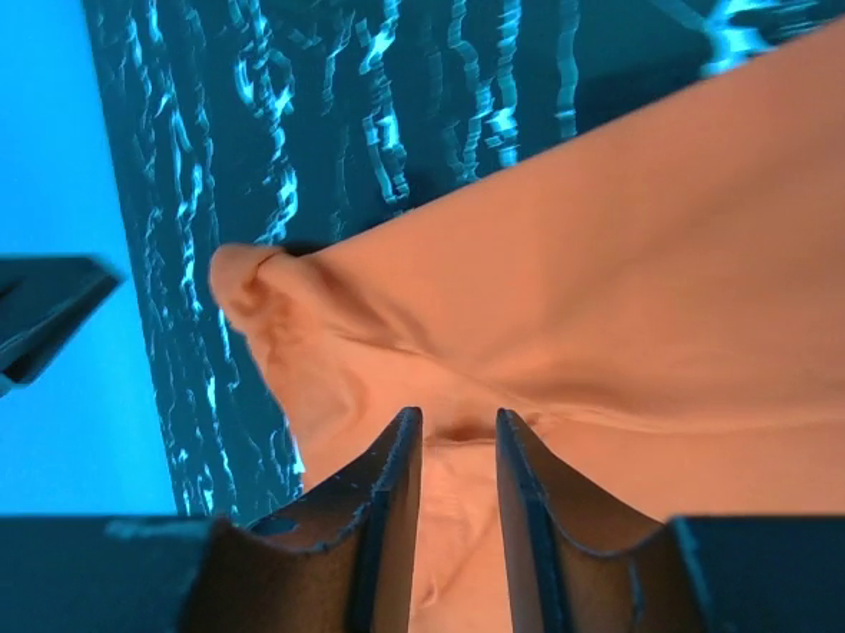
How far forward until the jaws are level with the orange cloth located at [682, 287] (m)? approximately 0.061 meters
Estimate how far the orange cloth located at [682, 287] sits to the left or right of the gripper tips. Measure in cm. right 7.8 centimeters
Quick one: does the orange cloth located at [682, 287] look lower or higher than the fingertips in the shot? higher
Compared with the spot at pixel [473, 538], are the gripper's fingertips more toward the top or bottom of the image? top
